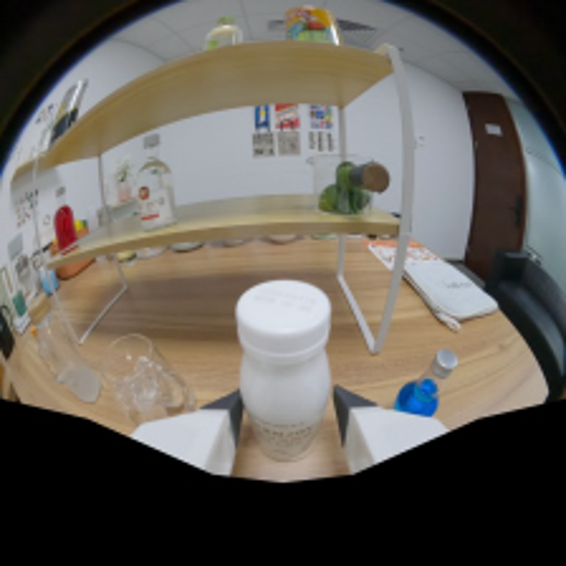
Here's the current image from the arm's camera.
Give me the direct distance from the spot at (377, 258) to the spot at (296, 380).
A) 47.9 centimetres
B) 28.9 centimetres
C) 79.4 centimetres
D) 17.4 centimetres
A
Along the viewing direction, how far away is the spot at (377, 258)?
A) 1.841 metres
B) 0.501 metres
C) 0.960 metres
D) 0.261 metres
B
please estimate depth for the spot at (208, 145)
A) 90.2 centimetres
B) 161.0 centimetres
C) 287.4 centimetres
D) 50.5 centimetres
B
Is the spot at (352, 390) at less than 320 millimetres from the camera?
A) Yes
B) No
A
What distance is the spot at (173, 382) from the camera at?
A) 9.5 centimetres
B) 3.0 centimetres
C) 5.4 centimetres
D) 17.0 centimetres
D
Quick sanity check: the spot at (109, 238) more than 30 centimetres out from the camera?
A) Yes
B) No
B
